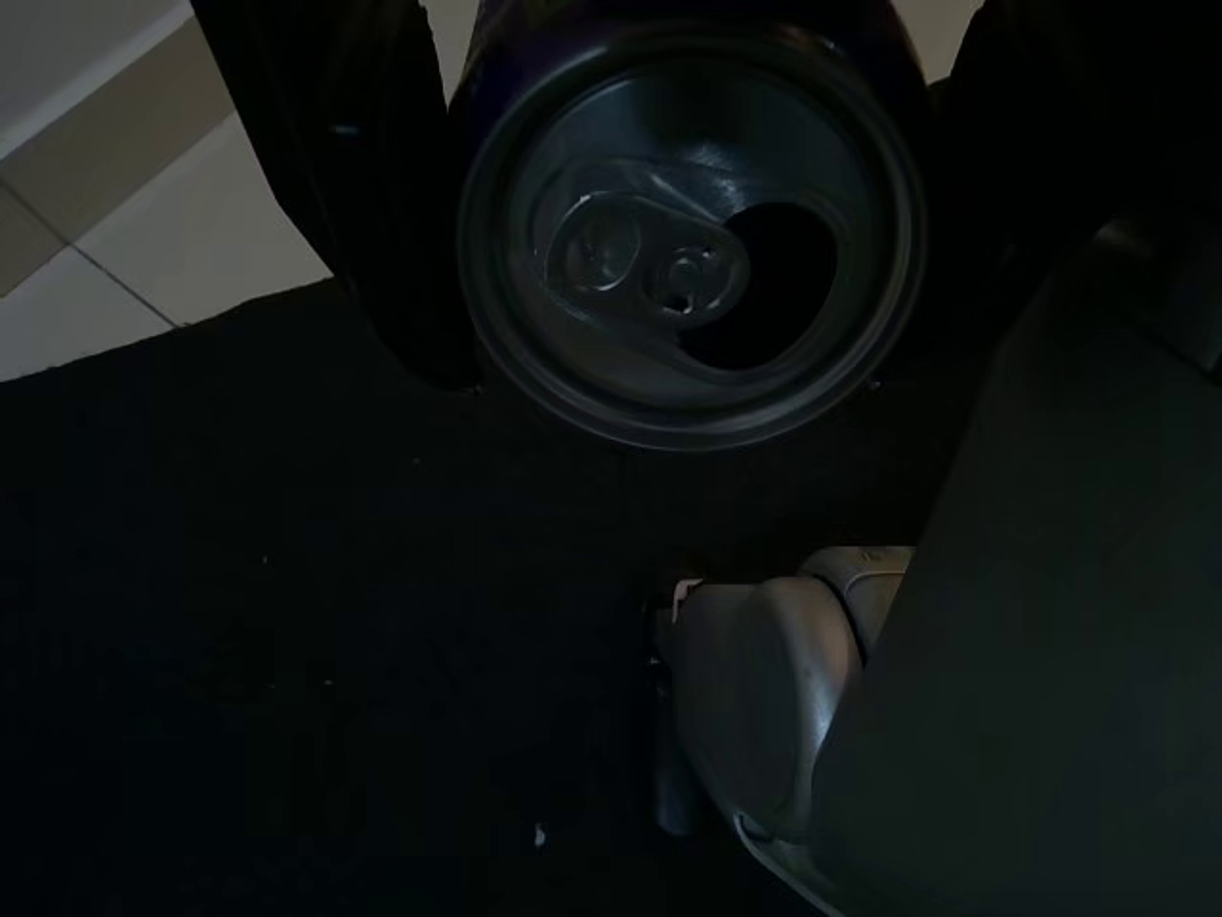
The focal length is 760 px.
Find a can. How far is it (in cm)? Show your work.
Position in the image: (694, 224)
Edge pixels: (459, 225), (927, 225)
Size in pixels = 927 − 459 = 468 px
Actual size ≈ 4.8 cm
Distance = focal length × actual size ÷ size in pixels = 760 × 4.8 ÷ 468 = 7.8 cm
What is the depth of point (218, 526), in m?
0.571
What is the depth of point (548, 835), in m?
0.495
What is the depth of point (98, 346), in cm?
65.8
